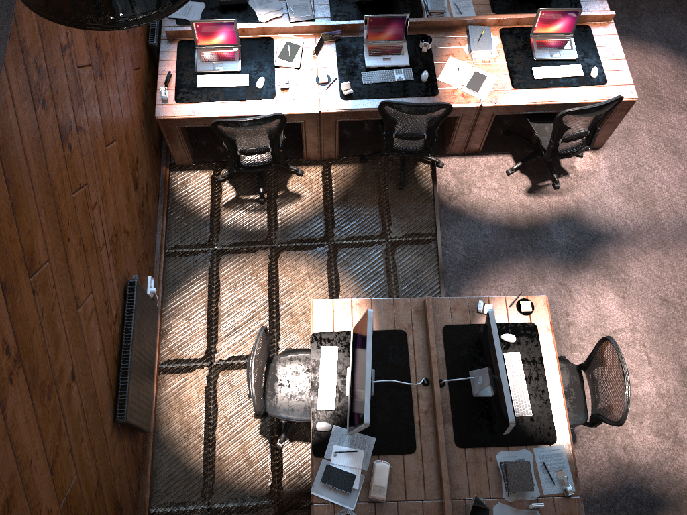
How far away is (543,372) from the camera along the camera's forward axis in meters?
4.14

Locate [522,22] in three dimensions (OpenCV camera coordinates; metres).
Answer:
(1.62, -2.13, 5.39)

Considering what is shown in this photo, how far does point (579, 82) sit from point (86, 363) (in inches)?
176

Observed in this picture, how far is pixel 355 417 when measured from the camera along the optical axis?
12.0 feet

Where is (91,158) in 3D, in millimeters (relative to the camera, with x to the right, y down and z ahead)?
(-1590, -625, 3755)

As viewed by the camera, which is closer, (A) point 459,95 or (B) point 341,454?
(B) point 341,454

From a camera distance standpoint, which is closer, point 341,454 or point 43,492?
point 43,492

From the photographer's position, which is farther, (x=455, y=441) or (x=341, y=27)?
(x=341, y=27)

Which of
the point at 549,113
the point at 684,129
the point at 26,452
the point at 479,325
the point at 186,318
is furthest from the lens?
the point at 684,129

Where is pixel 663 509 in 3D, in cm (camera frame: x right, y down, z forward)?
(241, 191, 449)

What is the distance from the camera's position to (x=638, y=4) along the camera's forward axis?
258 inches

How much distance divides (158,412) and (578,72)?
4546 millimetres

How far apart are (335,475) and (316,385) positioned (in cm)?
59

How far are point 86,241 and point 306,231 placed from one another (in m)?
2.15

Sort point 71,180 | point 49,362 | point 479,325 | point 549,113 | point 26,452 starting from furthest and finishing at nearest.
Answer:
1. point 549,113
2. point 479,325
3. point 71,180
4. point 49,362
5. point 26,452

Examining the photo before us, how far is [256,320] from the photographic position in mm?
5021

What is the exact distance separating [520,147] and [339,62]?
1.95m

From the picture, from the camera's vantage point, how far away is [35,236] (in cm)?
294

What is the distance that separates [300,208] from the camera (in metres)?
5.45

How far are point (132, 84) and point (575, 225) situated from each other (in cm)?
401

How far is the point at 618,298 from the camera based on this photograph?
5162 millimetres

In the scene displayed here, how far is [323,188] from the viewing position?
18.2ft

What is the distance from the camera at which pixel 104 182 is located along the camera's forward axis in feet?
13.0
